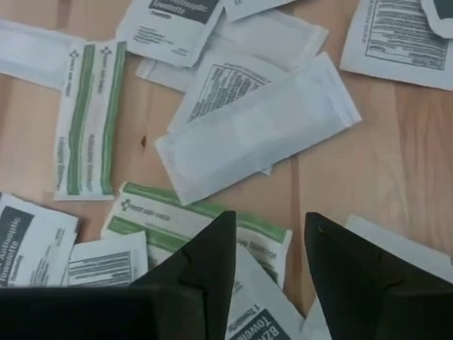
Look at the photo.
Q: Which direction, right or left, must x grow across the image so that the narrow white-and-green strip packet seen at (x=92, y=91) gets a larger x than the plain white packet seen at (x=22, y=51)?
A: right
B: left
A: A
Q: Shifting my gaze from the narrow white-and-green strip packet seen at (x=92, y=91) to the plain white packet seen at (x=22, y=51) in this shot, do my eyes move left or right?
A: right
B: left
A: B
